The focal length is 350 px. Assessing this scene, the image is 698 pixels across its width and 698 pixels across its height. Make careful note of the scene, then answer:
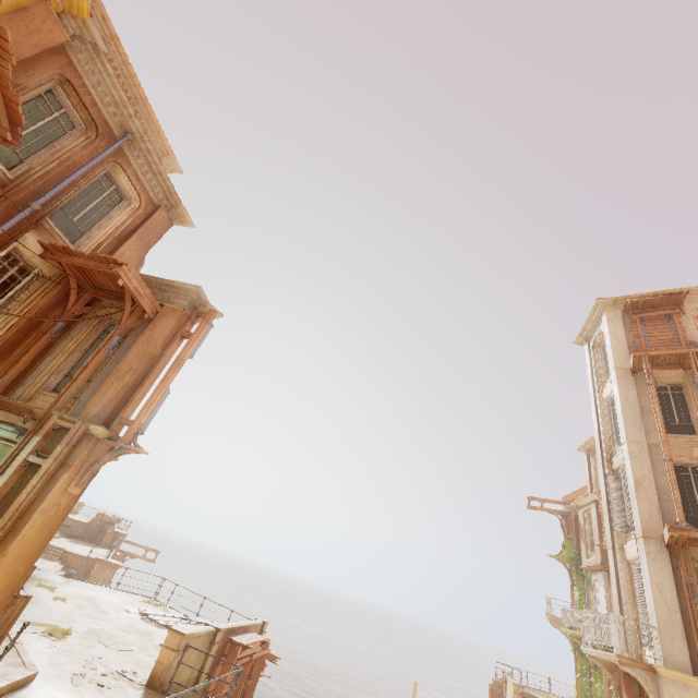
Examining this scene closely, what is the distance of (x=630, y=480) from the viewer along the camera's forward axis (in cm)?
1450

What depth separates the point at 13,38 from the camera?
7.93m

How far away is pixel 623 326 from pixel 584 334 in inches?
133

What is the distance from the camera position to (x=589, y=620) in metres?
13.8

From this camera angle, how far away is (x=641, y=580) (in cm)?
1298

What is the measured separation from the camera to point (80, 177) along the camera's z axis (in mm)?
10031

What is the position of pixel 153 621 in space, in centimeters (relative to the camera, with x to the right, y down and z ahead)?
(-822, 1142, 1465)

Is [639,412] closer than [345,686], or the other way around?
[639,412]

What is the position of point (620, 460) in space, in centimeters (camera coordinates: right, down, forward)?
(1256, 518, 1617)

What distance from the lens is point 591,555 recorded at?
23.9 m

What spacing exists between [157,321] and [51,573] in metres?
16.4

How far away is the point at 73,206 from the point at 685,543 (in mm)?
23086

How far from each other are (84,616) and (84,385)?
8.91 m

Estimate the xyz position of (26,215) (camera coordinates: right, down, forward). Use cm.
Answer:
(-825, -342, 893)

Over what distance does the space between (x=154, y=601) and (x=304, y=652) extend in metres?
60.7

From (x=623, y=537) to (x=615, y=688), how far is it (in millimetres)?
5327

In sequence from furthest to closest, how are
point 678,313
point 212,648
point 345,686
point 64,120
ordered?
point 345,686 > point 678,313 > point 212,648 > point 64,120

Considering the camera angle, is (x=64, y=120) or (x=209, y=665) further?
(x=209, y=665)

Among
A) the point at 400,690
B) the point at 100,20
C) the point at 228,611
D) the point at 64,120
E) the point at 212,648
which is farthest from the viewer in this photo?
the point at 228,611

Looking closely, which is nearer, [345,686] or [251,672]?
[251,672]

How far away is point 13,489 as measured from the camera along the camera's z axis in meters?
7.40

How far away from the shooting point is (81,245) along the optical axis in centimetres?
1066

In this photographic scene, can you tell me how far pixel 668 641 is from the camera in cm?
1134
